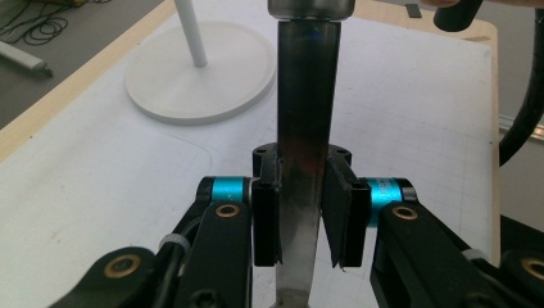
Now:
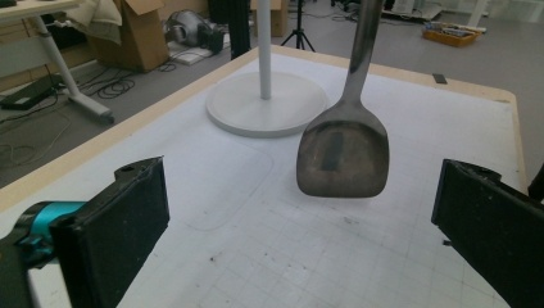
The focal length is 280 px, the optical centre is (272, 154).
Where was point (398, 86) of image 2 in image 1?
[364, 29]
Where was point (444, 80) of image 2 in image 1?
[418, 12]
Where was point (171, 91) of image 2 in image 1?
[113, 30]
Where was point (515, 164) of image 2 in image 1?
[489, 134]
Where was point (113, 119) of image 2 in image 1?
[51, 73]
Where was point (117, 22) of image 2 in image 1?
out of view
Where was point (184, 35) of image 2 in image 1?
out of view
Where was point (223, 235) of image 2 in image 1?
hidden
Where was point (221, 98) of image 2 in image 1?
[144, 70]
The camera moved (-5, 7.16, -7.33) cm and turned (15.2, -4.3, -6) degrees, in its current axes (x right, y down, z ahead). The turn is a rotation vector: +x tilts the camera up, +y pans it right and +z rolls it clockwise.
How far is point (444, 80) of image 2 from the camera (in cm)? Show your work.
Match in image 1: (418, 12)
Lens distortion: small
Without the rotation = (418, 12) rotated by (-15.2, 4.3, 6) degrees = (442, 108)
Parallax in y = 108 - 80 = 28 px
Pixels from centre = 108 - 154 = -46 px
Depth = (focal length · move down - pixels from centre · move ahead) / parallax = (280 · 7.16 - (-46) · (-7.33)) / 28 = (2004.8 - 337.18) / 28 = 1667.62 / 28 = 59.6 cm
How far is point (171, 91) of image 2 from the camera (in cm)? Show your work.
Match in image 1: (113, 30)
Lens distortion: small
Without the rotation = (113, 30) rotated by (-15.2, 4.3, 6) degrees = (159, 101)
Parallax in x = 159 - 171 = -12 px
Pixels from centre = 159 - 272 = -113 px
Depth = (focal length · move right - pixels from centre · move ahead) / parallax = (280 · (-5) - (-113) · (-7.33)) / (-12) = (-1400 - 828.29) / (-12) = -2228.29 / (-12) = 185.7 cm
